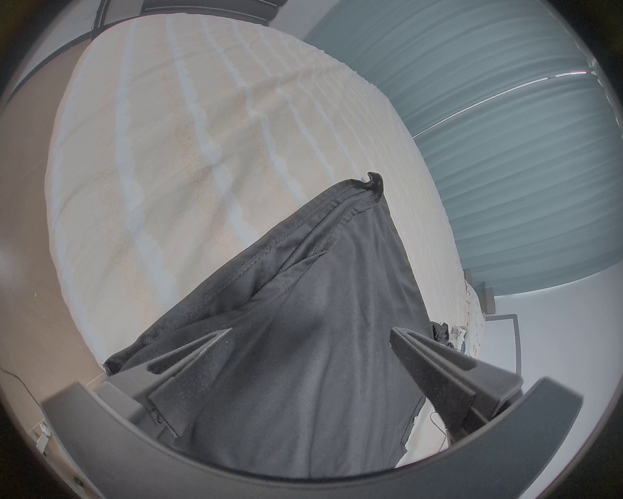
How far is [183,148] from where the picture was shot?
0.366 feet

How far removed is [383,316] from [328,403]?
13.5 cm

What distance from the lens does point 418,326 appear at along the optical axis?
30.3 centimetres

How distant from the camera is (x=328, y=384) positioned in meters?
0.151

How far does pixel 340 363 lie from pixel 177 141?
275 mm

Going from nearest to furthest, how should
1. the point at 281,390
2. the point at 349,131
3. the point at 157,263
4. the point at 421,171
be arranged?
the point at 157,263 → the point at 281,390 → the point at 349,131 → the point at 421,171

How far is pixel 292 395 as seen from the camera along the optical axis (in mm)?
125

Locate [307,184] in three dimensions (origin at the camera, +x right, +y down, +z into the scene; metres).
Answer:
(-0.004, -0.078, 0.193)

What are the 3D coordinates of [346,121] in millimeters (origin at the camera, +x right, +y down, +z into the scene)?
(76, -276, 304)

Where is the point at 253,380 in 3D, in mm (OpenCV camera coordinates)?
(-46, 105, 110)

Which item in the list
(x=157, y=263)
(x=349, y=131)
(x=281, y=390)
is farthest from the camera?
(x=349, y=131)

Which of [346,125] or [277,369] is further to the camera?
[346,125]

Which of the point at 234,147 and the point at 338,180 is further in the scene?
the point at 338,180

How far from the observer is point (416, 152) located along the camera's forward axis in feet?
2.579

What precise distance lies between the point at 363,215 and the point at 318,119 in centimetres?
18.0

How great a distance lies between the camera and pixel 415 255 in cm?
36.6

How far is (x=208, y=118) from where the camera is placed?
127 millimetres

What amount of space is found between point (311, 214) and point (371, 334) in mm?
170

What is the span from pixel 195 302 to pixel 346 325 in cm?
15.3

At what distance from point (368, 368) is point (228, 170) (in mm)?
278

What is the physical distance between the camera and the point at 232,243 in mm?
129

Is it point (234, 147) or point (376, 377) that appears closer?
point (234, 147)

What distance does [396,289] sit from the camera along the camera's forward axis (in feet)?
0.850
